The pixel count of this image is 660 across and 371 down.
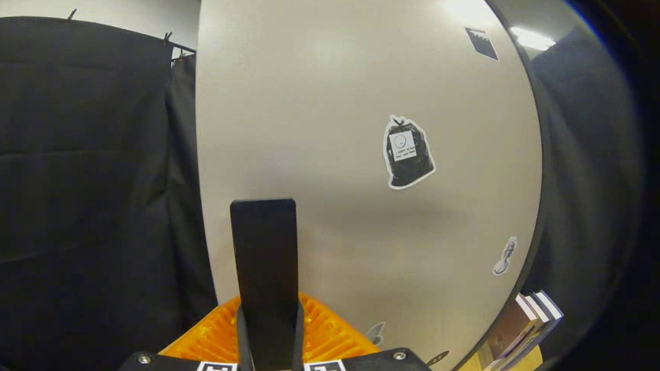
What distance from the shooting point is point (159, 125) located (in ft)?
2.435

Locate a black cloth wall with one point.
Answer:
[45, 188]

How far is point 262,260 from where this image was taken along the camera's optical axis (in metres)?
0.117

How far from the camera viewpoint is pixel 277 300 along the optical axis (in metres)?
0.120

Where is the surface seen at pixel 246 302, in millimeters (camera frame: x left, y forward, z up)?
(42, 115, -74)

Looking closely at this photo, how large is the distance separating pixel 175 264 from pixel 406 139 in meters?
1.014

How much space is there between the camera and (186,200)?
0.817 meters

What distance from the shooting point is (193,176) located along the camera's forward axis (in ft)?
2.706

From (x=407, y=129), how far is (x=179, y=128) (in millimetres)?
919

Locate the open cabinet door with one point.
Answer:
[361, 135]

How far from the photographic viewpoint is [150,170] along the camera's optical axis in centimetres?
72.2

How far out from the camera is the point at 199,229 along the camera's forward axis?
825mm

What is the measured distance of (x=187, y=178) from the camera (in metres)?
0.821

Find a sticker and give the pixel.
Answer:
[407,152]

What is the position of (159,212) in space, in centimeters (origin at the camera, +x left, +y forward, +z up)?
(62.6, 76.2, -11.8)
